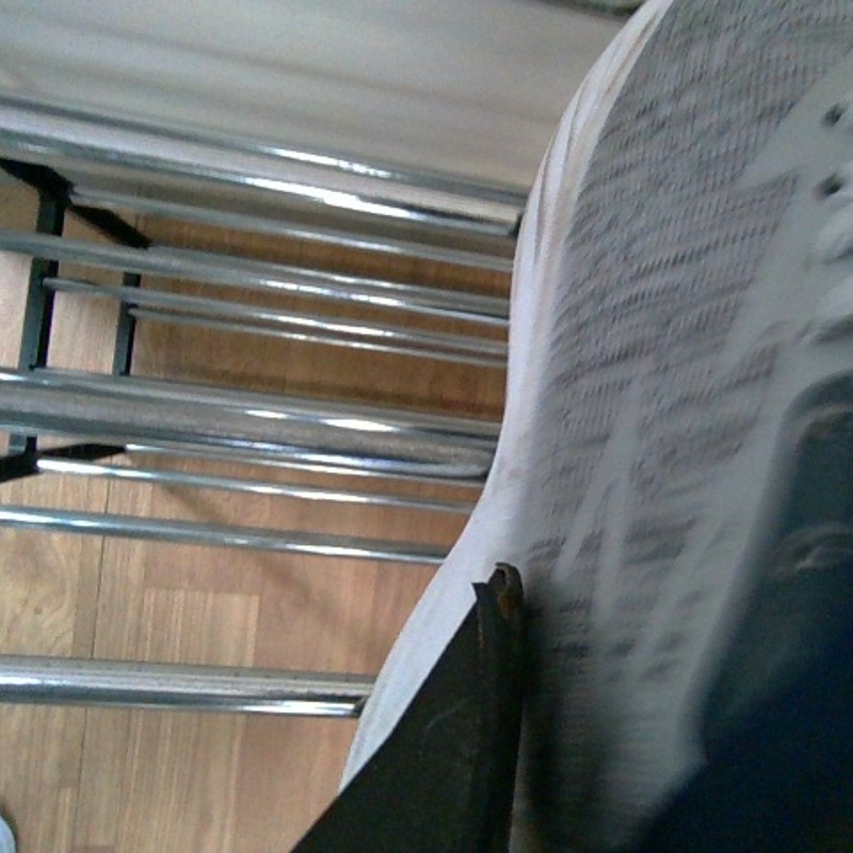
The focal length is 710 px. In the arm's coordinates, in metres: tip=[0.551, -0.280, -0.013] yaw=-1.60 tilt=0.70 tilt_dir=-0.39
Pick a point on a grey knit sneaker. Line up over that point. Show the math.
Grey knit sneaker: pixel (692, 356)
Going straight down, the gripper lands at: (575, 584)
Offset right in the picture ≈ 0.006 m
Offset up in the picture ≈ 0.029 m
Picture right, in the arm's axes = (cos(yaw), sin(yaw)) = (cos(-1.60), sin(-1.60)) = (-0.029, -1.000)
Picture up, in the arm's axes = (-sin(yaw), cos(yaw)) = (1.000, -0.029)
Move = offset right · picture right + offset up · picture up = 0.006 · (-0.029, -1.000) + 0.029 · (1.000, -0.029) = (0.029, -0.007) m
New position = tip + move = (0.551, -0.280) + (0.029, -0.007) = (0.580, -0.287) m
Length of the move = √(0.029² + (-0.007)²) = 0.030 m
Lined up to begin with (within 0.02 m)? 0.030 ≥ 0.02, so no
